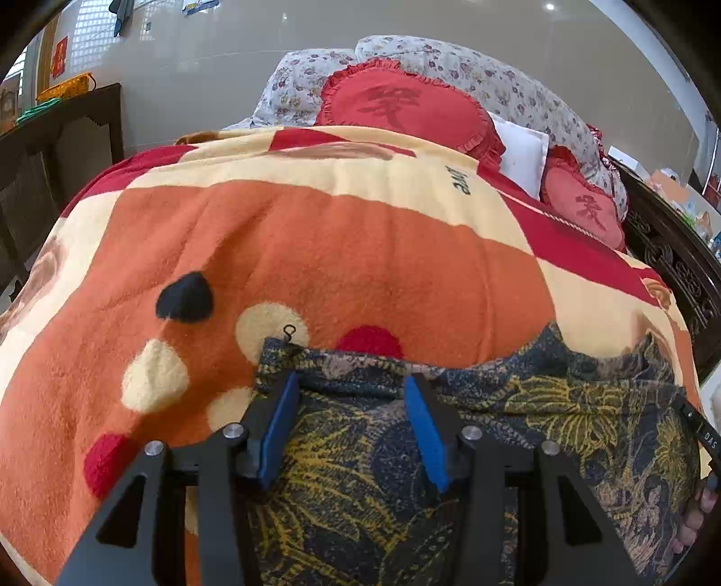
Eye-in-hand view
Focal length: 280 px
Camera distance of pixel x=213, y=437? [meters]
0.069

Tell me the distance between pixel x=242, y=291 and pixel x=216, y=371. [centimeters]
3.7

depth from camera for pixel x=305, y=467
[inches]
3.3

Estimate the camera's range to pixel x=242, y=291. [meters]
0.116

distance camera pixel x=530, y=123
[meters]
0.537

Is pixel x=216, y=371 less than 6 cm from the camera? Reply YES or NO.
NO

